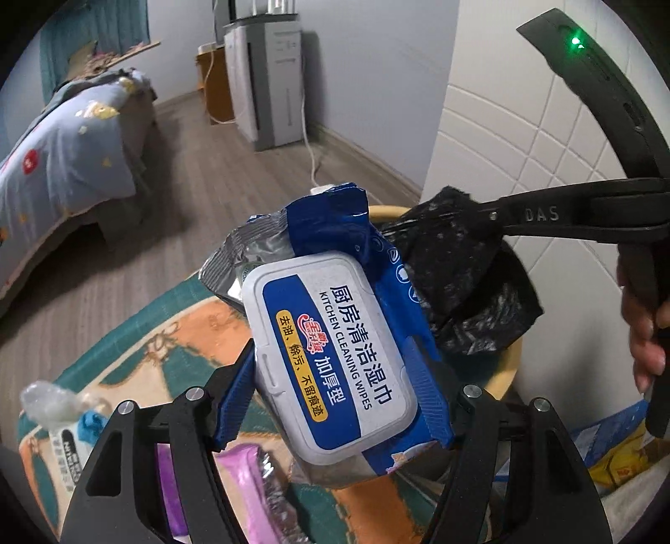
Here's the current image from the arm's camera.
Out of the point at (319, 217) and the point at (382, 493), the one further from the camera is the point at (382, 493).
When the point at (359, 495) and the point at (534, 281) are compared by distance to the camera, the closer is the point at (359, 495).
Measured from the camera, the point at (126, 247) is 62.6 cm away.
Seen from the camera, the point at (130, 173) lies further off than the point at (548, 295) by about 21.3 cm.
